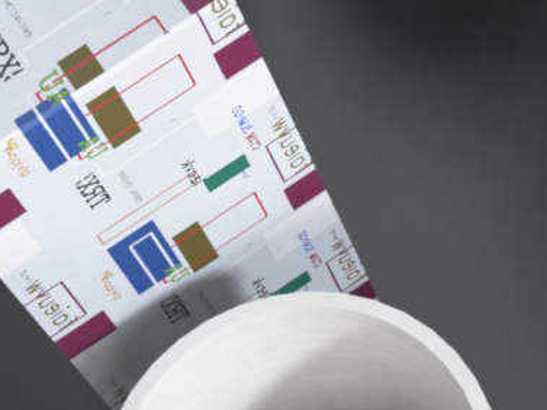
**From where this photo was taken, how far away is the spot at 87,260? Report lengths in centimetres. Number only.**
41.4

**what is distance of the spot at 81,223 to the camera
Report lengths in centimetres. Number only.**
40.3

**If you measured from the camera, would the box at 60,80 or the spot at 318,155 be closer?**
box at 60,80

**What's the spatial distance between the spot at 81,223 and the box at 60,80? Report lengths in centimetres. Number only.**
3.7

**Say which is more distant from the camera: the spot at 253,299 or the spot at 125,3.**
spot at 253,299

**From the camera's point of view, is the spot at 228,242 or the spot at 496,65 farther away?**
spot at 496,65

